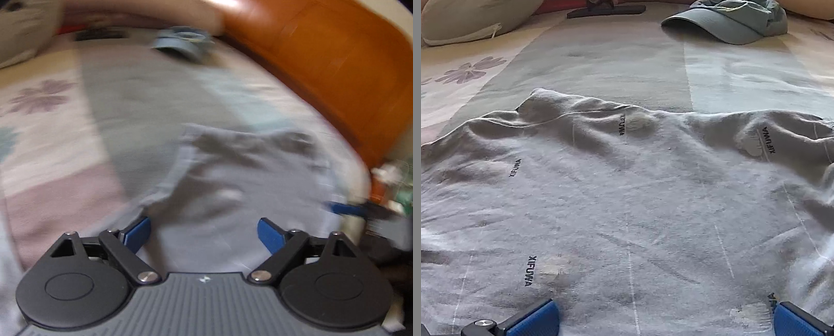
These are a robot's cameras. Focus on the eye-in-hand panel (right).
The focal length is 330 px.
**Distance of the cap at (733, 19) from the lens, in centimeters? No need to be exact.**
approximately 51 cm

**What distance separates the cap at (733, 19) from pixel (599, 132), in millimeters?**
approximately 397 mm

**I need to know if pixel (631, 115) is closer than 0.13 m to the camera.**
no

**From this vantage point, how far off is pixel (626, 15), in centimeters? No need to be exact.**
approximately 64 cm

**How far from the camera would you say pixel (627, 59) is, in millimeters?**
approximately 407 mm

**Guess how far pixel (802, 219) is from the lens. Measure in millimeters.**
approximately 173 mm

